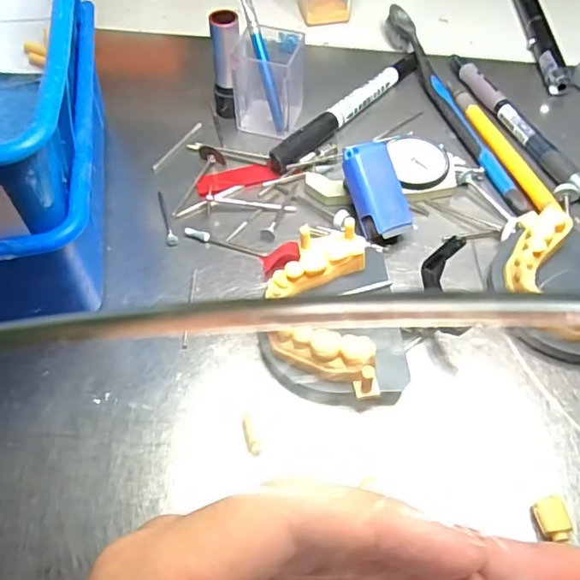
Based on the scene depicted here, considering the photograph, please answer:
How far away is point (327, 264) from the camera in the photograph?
24.5 cm

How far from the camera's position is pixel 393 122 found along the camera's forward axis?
1.103 feet

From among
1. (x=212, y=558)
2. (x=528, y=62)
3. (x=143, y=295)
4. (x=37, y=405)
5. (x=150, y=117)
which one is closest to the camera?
(x=212, y=558)

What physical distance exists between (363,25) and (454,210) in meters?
0.19

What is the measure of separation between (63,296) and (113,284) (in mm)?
33

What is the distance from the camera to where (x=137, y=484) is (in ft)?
0.69

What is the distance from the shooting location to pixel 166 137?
1.077 feet

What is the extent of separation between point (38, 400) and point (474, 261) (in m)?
0.21

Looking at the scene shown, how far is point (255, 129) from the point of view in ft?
1.09

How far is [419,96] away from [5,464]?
0.30 metres

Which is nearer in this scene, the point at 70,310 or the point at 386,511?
the point at 386,511

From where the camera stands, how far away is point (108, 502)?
20.7 cm

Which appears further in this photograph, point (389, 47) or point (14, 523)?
point (389, 47)

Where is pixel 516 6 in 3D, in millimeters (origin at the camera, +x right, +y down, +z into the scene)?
(162, -203, 399)

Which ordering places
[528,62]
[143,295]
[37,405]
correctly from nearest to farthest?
[37,405] → [143,295] → [528,62]

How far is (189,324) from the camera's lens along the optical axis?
25.5 centimetres

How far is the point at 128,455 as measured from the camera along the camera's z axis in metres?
0.22

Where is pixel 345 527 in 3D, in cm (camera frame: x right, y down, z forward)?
(1.2, 5.3, 12.6)

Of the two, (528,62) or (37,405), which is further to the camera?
(528,62)

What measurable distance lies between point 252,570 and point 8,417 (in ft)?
0.49

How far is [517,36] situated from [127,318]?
323mm

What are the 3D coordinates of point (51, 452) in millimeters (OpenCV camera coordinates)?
(-93, 63, 217)

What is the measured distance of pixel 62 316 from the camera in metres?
0.24
